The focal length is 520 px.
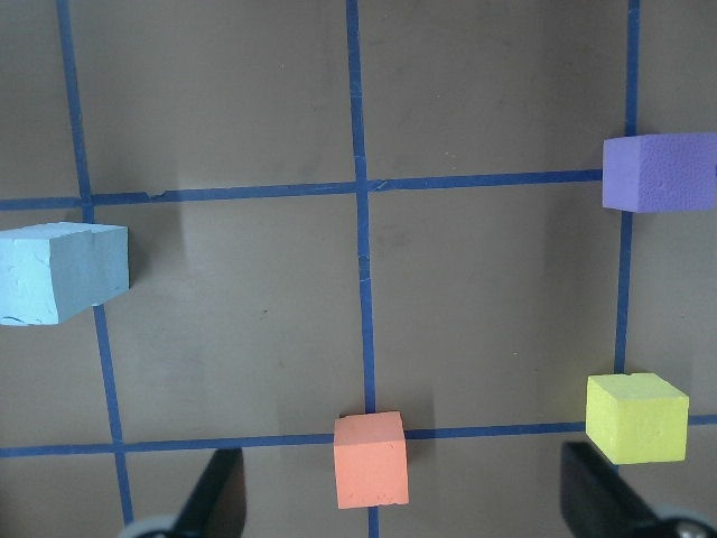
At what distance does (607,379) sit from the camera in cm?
47.8

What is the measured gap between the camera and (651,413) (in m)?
0.433

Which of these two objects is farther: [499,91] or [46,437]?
[46,437]

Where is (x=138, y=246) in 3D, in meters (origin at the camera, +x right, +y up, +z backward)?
(-0.198, 0.021, -0.465)

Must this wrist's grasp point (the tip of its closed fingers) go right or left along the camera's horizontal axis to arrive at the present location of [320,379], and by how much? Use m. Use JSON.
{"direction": "left", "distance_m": 0.049}

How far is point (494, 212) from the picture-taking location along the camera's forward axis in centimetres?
46.1

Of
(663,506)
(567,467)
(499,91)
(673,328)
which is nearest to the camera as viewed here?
(567,467)

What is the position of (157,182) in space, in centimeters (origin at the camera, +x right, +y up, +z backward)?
(-17.7, 7.6, -45.4)

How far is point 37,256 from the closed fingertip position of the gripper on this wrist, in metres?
0.308

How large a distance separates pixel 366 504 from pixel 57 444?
0.303 meters

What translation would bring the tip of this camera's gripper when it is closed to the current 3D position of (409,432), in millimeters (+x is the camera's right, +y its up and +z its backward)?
(35, -98, -338)

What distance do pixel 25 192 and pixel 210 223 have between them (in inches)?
6.44

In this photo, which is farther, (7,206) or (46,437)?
(46,437)

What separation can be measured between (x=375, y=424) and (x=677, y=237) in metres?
0.319

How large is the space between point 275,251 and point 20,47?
0.890ft

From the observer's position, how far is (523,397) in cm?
49.3

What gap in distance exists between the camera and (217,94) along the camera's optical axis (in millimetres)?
442

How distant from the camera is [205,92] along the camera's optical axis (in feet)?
1.448

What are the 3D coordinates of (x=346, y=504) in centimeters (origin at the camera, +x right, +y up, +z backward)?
(-1.2, -20.0, -44.2)

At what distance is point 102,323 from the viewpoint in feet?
1.564

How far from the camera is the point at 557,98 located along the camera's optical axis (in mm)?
444

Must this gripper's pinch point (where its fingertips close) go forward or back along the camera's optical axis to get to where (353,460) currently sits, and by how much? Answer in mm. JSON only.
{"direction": "forward", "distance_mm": 277}

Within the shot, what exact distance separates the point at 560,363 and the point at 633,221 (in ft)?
0.474

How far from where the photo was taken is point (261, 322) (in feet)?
1.567

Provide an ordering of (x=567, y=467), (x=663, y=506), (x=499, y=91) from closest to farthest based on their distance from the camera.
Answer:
1. (x=567, y=467)
2. (x=499, y=91)
3. (x=663, y=506)

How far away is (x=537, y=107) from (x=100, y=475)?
1.740 ft

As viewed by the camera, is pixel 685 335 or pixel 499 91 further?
pixel 685 335
